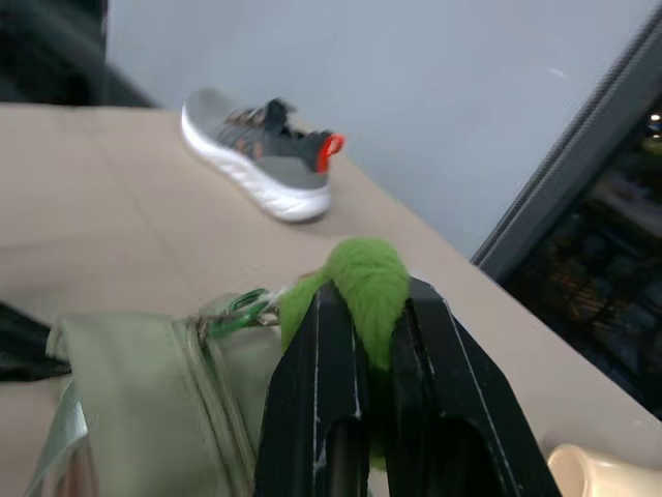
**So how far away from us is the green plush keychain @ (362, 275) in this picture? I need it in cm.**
Depth: 7.7 cm.

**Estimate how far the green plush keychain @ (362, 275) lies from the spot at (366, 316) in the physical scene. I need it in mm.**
Roughly 9 mm.

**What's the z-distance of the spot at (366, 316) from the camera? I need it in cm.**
7.0 cm.

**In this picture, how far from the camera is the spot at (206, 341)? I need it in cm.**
Somewhere near 12.4 cm.

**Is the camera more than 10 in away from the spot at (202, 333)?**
nope

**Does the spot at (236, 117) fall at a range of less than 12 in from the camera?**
nope

